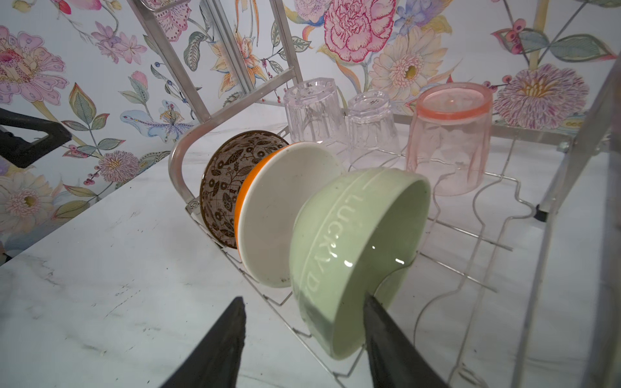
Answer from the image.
| camera-to-point at (114,37) distance | 529 mm |
| deeper object, the point at (437,347) vs the point at (231,218) | the point at (231,218) |
| larger camera distance the point at (258,352) or the point at (296,161) | the point at (258,352) |
| the point at (557,106) camera range | 299 mm |
| camera range to the point at (133,328) | 268 mm |
| point-to-point distance the point at (296,161)–the point at (114,37) | 658 mm |
